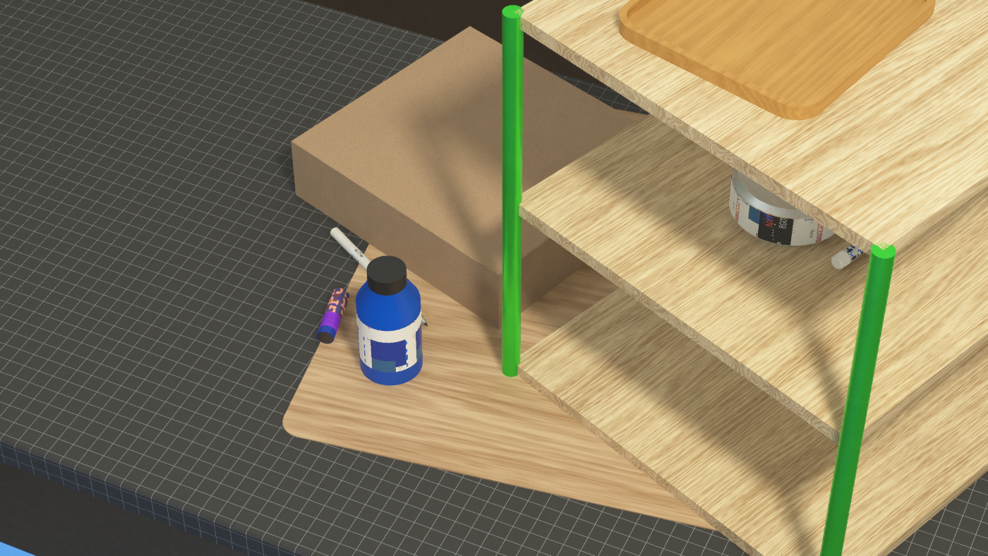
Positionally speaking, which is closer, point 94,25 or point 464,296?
point 464,296

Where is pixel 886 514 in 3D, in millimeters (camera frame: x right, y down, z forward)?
(284, 172, 1525)

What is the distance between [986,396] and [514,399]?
36.1 centimetres

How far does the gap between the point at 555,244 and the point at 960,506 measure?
1.232 ft

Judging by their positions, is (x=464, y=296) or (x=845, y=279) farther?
(x=464, y=296)

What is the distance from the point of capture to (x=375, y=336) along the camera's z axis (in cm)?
159.8

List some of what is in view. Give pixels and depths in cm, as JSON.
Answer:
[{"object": "bottle", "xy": [389, 323], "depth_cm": 158.6}, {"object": "battery", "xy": [333, 316], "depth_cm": 166.8}]

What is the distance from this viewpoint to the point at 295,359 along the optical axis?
1.655 meters

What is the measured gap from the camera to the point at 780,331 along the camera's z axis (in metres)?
1.424

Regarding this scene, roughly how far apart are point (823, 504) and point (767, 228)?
0.214 m

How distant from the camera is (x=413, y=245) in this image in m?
1.700

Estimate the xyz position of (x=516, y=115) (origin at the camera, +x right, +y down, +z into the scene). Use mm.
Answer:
(16, -113, 1457)

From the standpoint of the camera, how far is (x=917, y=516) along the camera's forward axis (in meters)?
1.524

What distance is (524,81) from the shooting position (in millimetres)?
1806

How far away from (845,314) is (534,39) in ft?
6.817

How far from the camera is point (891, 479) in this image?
154.9 centimetres

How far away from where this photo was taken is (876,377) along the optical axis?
1392 millimetres

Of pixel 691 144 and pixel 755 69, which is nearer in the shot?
pixel 755 69
